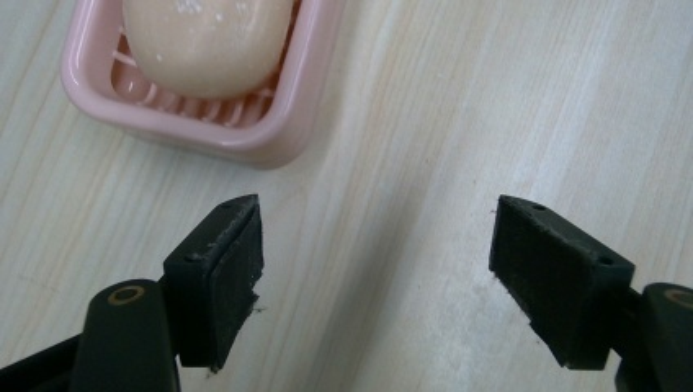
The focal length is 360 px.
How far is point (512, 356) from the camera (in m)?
0.14
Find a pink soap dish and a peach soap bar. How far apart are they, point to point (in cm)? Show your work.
Pink soap dish: pixel (254, 128), depth: about 11.6 cm
Peach soap bar: pixel (205, 43), depth: about 11.0 cm
Gap across the image: about 2.9 cm
Depth gap = 11.6 - 11.0 = 0.6 cm
Distance = sqrt(gap across the image^2 + depth gap^2) = sqrt(2.9^2 + 0.6^2) = 3.0 cm
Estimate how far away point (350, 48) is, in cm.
15.1
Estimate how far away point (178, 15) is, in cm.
10.9
